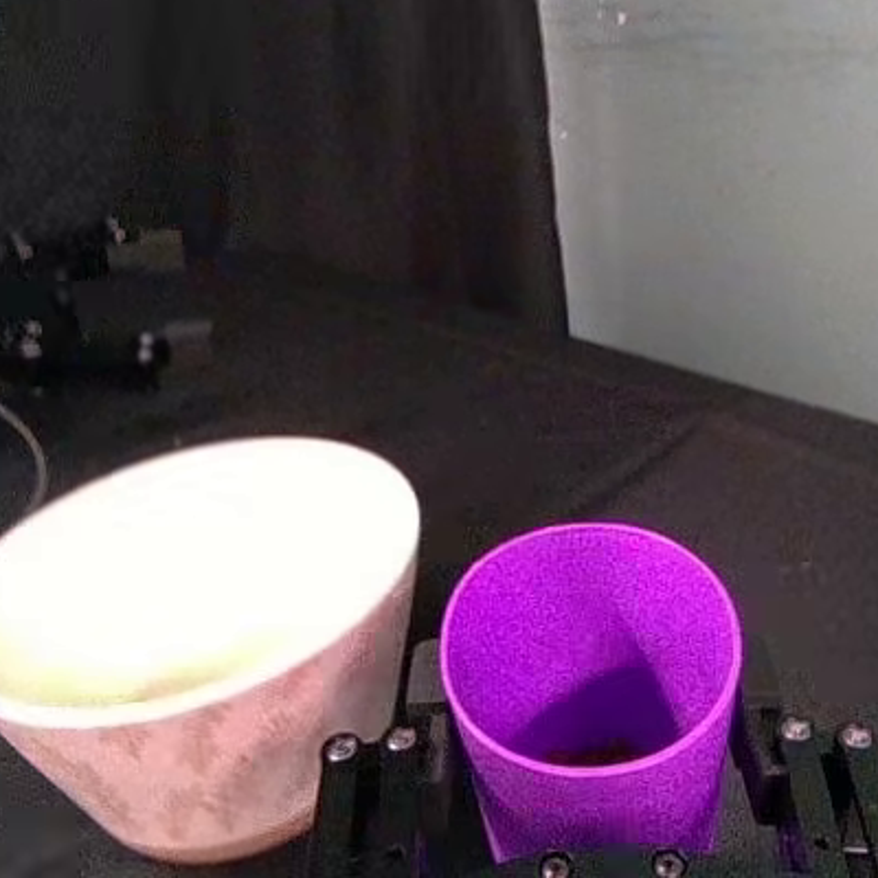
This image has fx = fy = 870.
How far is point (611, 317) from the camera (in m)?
0.971
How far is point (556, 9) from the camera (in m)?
0.870
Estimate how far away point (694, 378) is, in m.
0.492
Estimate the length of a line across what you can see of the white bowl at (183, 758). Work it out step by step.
True size ≈ 12.9 cm
Opposite edges: (59, 787), (359, 449)
Size in the image = √((359 - 59)² + (787 - 449)²) = 452 px
